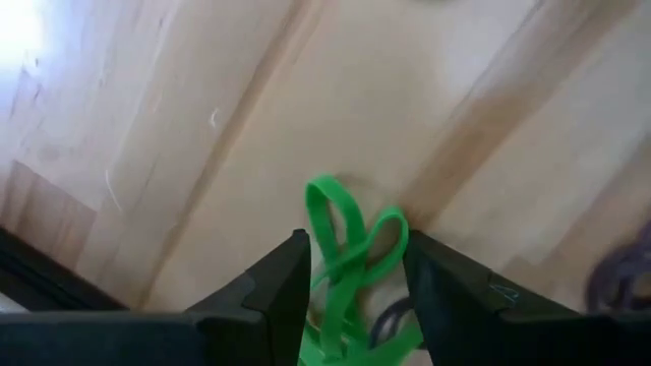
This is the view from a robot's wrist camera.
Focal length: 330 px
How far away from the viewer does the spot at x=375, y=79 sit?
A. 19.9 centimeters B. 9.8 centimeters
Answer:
B
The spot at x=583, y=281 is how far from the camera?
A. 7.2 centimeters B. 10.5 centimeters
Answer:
B
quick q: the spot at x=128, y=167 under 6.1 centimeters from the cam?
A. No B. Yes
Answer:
A
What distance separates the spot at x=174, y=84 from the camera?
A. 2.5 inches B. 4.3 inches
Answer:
B
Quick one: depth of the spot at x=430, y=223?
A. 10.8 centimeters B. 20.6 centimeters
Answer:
A
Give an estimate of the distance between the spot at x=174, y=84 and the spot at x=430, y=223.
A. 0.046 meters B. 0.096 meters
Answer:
B
